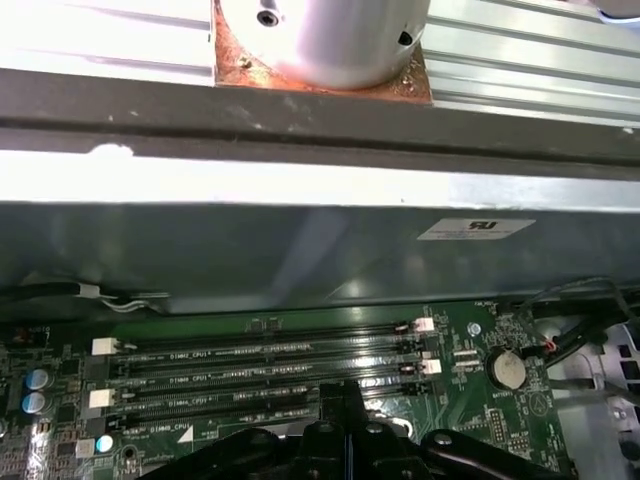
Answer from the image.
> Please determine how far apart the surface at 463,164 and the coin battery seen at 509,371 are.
They're about 189 mm apart.
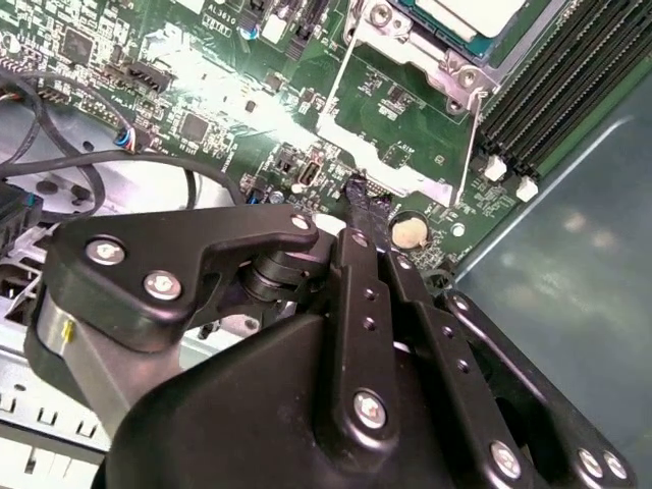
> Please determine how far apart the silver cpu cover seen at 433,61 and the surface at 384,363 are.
They're about 143 mm apart.
